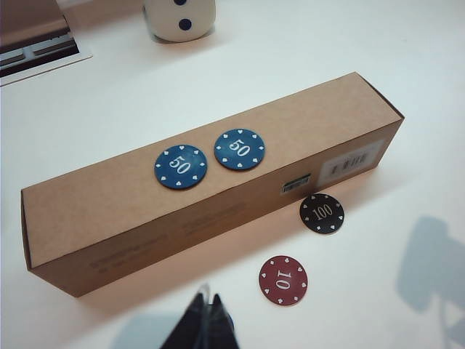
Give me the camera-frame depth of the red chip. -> 26.3 centimetres.
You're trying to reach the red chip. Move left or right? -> Right.
